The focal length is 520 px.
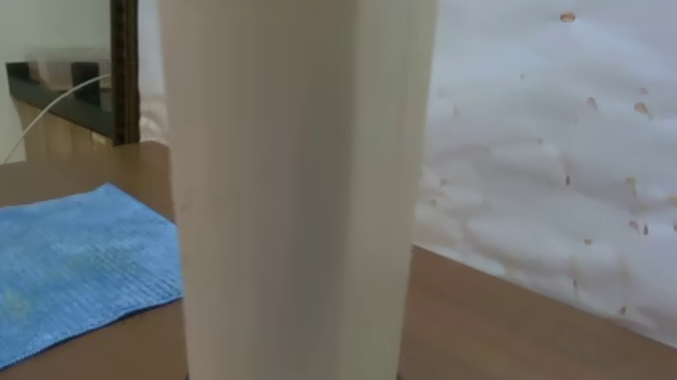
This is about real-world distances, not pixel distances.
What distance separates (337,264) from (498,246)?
49.9 centimetres

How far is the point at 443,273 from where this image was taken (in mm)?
524

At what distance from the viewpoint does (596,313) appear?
1.564 feet

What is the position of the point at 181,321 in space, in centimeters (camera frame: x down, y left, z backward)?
(10.7, 12.8, -41.0)

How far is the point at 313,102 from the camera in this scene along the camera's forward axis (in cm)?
5.0

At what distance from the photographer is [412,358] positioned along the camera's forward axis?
1.291 feet

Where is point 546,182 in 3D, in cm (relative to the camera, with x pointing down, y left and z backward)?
(-0.6, -18.5, -48.9)

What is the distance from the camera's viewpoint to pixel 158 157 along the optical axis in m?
0.83

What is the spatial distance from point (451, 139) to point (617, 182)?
0.15 m

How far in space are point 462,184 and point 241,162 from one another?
0.51 metres

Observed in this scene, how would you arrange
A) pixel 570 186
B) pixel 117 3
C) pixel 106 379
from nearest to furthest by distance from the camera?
pixel 106 379
pixel 570 186
pixel 117 3

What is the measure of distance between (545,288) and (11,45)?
1500 millimetres

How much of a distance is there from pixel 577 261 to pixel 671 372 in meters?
0.11

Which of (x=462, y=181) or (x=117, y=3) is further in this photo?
(x=117, y=3)

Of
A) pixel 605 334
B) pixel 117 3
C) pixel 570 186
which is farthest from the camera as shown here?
pixel 117 3

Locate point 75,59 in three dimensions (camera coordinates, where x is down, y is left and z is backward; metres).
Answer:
(-0.389, 0.784, -1.502)

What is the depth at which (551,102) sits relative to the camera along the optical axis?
1.571 ft

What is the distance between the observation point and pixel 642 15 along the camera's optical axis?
428 millimetres

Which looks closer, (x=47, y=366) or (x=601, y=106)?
(x=47, y=366)

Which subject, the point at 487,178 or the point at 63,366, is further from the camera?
the point at 487,178

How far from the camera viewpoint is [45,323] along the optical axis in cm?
38.3

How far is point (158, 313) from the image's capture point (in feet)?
1.37

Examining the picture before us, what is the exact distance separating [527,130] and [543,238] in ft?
0.33
